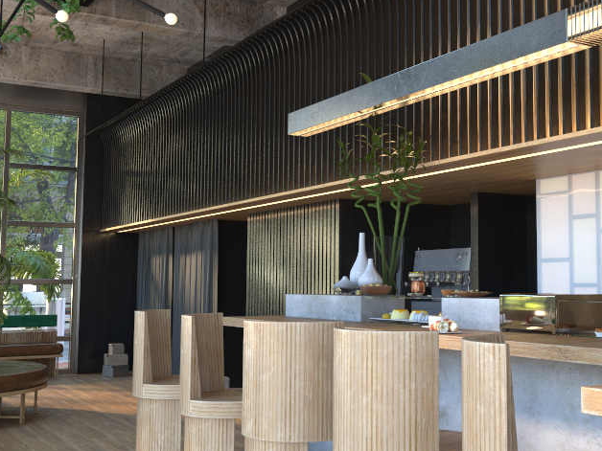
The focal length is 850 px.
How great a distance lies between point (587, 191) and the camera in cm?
557

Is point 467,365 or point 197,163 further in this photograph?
point 197,163

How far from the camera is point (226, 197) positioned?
8.58 m

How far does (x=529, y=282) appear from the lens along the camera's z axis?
706 centimetres

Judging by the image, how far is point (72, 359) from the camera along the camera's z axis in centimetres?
1271

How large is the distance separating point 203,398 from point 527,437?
1570 millimetres

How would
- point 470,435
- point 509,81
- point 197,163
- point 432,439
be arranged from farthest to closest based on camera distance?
point 197,163 > point 509,81 > point 432,439 > point 470,435

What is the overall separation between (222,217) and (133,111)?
225 centimetres

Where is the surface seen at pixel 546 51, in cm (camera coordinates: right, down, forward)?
(110, -78, 370)

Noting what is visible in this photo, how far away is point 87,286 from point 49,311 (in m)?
0.62

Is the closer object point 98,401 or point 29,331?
point 98,401

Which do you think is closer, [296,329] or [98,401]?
[296,329]

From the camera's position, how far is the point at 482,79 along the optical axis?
168 inches

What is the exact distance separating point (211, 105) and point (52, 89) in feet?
14.9

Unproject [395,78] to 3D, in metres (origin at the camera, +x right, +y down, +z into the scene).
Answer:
(0.53, -0.83, 4.77)

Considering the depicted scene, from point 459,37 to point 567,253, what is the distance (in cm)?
169

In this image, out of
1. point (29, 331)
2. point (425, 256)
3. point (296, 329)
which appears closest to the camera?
point (296, 329)

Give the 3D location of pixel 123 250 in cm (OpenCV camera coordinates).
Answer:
(-258, 36, 1294)

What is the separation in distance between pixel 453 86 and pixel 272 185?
3.46 meters

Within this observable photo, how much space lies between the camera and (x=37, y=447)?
22.9ft

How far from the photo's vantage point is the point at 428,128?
5.55 meters

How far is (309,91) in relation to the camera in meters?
7.12

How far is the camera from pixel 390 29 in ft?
19.5
